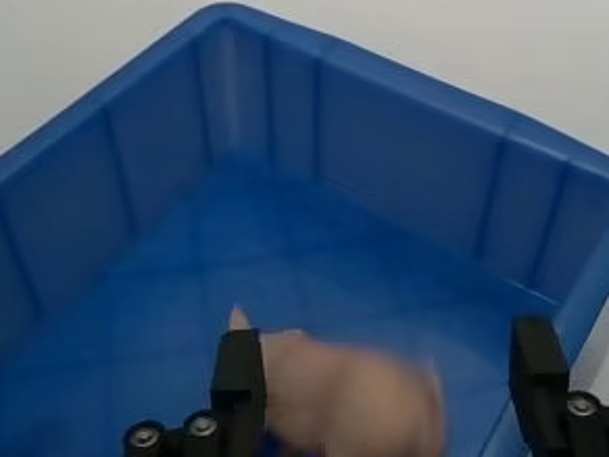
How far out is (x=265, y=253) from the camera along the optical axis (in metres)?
0.313

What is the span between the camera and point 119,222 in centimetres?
30.0

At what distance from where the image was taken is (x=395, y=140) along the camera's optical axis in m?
0.290

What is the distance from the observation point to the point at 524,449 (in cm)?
19.6

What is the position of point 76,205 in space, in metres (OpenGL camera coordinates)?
(-0.074, 0.008, -0.276)

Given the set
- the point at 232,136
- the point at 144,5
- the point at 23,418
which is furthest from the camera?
the point at 144,5

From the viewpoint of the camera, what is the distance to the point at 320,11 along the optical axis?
42.2 centimetres

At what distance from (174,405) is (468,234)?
118mm

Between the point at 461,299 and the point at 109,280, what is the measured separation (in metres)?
0.127

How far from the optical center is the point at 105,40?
1.329ft

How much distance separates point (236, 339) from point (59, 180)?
12.1 centimetres

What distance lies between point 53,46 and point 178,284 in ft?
0.541

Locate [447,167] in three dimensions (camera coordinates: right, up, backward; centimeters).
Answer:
(5.0, 2.1, -28.3)

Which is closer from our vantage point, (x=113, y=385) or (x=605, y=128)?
(x=113, y=385)

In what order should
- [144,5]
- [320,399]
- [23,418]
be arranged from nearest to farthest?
[320,399], [23,418], [144,5]

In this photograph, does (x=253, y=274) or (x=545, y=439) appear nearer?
(x=545, y=439)

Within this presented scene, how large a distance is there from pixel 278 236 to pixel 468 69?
0.466ft

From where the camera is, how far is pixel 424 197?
30.0 cm

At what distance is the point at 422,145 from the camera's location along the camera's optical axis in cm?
28.3

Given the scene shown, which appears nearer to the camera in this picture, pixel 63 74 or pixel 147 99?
pixel 147 99

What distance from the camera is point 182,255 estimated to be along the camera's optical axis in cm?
31.1

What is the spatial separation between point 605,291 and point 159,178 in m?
0.165

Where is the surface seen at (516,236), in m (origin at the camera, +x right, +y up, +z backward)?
(0.075, -0.003, -0.286)
